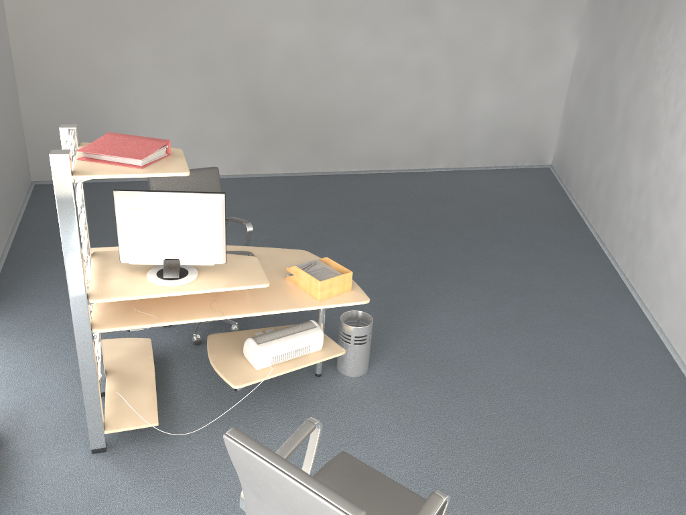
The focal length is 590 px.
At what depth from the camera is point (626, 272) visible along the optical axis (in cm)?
541

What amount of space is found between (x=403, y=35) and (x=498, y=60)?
144 cm

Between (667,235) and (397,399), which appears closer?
(397,399)

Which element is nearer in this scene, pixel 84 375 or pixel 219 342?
pixel 84 375

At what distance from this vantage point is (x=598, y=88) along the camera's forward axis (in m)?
6.96

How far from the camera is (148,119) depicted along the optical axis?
6788 mm

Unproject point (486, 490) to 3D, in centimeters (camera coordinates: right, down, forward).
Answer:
(72, 117, 299)

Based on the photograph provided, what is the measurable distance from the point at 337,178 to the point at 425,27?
2158 millimetres

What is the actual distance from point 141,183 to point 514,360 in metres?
4.81

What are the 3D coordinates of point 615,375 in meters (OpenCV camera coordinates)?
(1.84, 0.80, 4.00)

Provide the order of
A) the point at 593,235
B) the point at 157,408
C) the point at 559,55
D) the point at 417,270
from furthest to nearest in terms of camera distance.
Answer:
the point at 559,55 → the point at 593,235 → the point at 417,270 → the point at 157,408

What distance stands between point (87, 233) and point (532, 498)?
2612 millimetres

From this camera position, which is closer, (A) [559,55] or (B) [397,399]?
(B) [397,399]

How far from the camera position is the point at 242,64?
6.88 m

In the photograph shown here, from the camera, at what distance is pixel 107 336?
4.01 metres

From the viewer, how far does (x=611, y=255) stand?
583cm

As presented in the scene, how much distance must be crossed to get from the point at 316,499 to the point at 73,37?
6.15 m

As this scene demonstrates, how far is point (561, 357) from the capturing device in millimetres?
4154

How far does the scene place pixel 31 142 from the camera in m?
6.50

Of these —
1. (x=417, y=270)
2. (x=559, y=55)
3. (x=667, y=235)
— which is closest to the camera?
(x=667, y=235)

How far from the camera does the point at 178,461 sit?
303 cm

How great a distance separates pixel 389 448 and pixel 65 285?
290 centimetres

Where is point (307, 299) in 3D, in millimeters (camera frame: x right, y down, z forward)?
(-191, 223, 3160)
